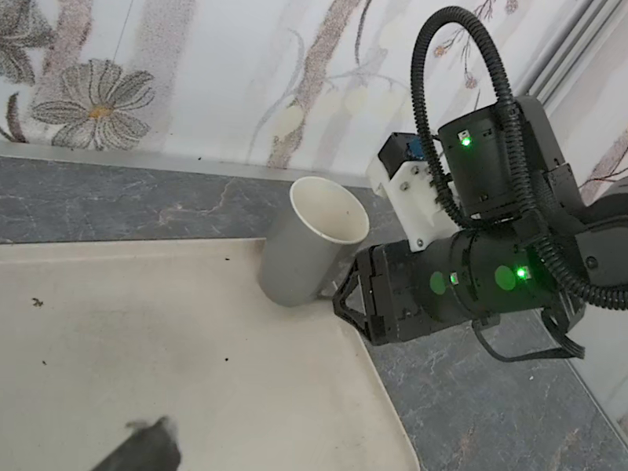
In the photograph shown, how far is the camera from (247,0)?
21.70 inches

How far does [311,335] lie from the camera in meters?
0.535

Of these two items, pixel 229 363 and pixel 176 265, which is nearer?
pixel 229 363

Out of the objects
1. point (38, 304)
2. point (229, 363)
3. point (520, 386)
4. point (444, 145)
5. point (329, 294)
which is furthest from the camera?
point (520, 386)

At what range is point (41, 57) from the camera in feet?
1.731

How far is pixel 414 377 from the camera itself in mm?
558

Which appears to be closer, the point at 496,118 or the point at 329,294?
the point at 496,118

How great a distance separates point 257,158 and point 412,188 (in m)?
0.349

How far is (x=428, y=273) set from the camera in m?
0.366

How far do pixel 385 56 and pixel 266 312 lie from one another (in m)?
0.344

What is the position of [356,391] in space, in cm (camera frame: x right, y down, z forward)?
(4.5, 13.1, 51.3)

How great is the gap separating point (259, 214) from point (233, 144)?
107mm

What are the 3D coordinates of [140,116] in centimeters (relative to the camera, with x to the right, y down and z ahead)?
(-17.7, -12.3, 60.5)

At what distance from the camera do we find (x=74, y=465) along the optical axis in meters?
0.392

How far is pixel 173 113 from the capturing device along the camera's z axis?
617mm

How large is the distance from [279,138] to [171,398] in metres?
0.348

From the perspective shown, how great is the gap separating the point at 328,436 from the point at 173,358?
0.455 feet

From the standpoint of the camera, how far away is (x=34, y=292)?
17.95 inches

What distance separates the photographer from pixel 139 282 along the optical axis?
19.56 inches

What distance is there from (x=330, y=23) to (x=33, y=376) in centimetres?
41.8

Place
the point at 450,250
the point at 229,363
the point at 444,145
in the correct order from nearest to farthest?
the point at 444,145 < the point at 450,250 < the point at 229,363

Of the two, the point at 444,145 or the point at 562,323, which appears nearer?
the point at 562,323

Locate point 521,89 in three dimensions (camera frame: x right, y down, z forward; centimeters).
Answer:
(34.8, -22.8, 81.1)
